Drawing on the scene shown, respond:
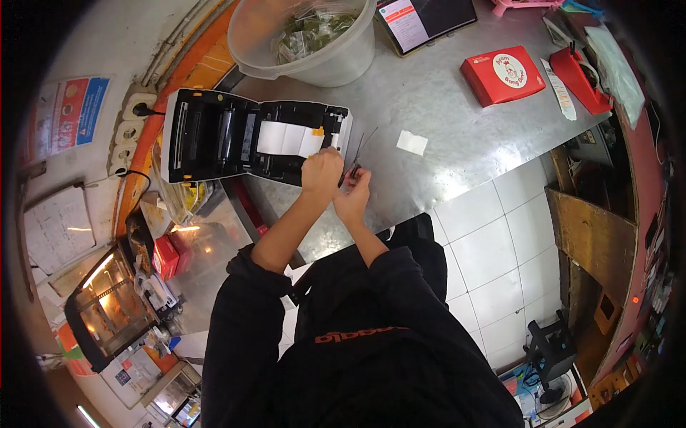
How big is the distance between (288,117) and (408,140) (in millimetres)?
255

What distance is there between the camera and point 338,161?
1.148 ft

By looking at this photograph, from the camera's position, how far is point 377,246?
1.263 feet

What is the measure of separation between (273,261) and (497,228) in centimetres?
126.8

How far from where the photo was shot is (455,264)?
122.4 centimetres

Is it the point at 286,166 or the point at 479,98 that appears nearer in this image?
the point at 479,98

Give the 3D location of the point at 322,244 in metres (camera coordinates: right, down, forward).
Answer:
(-0.062, 0.048, 0.553)

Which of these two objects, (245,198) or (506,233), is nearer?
(245,198)

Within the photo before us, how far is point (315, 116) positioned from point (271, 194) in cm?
24.4

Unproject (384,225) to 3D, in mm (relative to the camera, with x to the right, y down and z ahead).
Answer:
(84, -1, 493)

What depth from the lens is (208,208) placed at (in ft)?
1.74

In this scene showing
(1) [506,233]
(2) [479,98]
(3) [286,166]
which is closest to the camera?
(2) [479,98]

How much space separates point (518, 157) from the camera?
37.3 cm

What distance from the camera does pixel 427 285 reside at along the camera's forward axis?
0.33m

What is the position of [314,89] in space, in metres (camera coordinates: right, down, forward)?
(-0.079, -0.328, 0.452)

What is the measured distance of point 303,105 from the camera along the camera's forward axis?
0.39 metres

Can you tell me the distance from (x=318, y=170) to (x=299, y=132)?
0.400ft

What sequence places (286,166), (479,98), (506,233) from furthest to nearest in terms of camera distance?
(506,233) → (286,166) → (479,98)

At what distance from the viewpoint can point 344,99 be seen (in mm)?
443

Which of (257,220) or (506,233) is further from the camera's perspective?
(506,233)

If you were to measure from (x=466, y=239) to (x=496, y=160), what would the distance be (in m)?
0.88

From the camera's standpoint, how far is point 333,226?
0.53 m

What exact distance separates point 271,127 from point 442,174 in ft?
1.19
